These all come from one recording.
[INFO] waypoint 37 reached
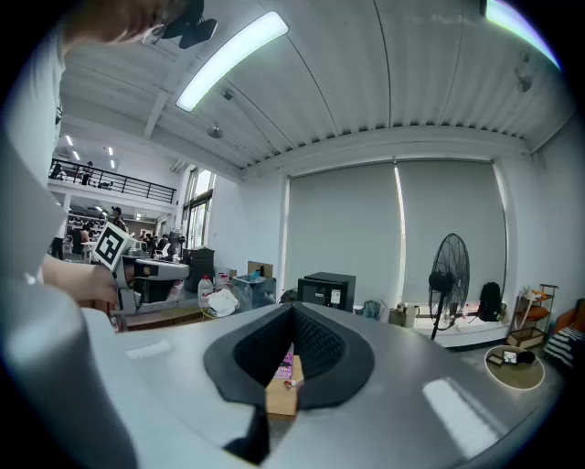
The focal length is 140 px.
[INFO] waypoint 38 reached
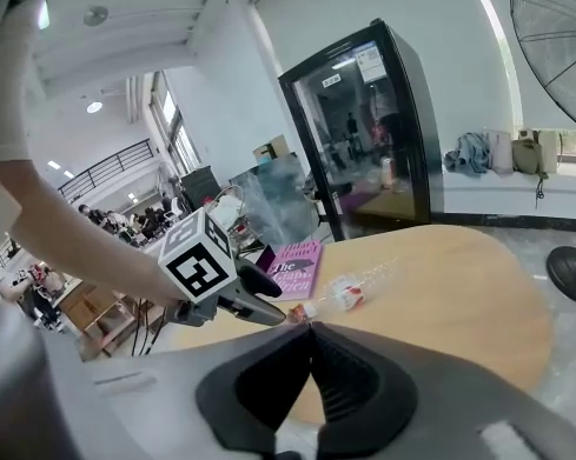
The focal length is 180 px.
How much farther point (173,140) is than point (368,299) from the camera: 4.08 m.
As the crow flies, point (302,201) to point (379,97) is 1.29 m.
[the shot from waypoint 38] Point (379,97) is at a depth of 0.38 m.
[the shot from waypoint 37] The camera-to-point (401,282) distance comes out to 1.43 m.
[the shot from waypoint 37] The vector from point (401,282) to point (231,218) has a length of 3.13 m.
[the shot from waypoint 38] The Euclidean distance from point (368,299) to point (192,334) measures 0.51 m.
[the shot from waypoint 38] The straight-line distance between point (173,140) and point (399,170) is 5.84 m.
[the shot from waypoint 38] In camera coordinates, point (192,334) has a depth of 0.47 m.
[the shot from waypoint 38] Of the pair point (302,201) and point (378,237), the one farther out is point (302,201).
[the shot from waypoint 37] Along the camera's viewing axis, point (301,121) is 1.46 m out.
